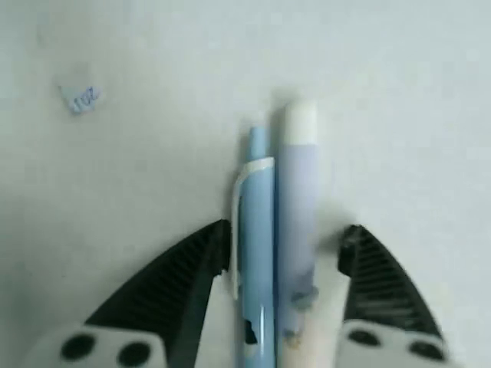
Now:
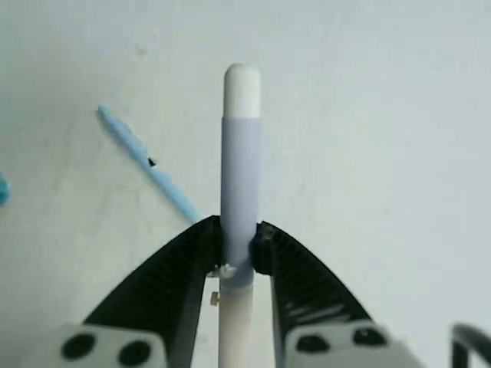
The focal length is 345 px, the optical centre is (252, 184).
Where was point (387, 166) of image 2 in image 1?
out of view
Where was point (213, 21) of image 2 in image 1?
out of view
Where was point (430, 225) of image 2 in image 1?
out of view
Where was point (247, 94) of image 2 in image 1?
moved
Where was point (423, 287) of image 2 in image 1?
out of view
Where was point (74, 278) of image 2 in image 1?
out of view
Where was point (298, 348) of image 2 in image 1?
on the gripper
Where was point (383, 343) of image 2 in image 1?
on the gripper
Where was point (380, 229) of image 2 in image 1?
out of view
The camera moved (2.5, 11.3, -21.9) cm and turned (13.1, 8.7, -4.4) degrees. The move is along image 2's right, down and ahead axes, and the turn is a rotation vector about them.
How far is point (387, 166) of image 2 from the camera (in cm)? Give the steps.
Match in image 1: out of view, so can't triangulate
Depth: about 34.4 cm
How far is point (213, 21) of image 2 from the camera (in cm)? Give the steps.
Match in image 1: out of view, so can't triangulate
Depth: about 33.6 cm
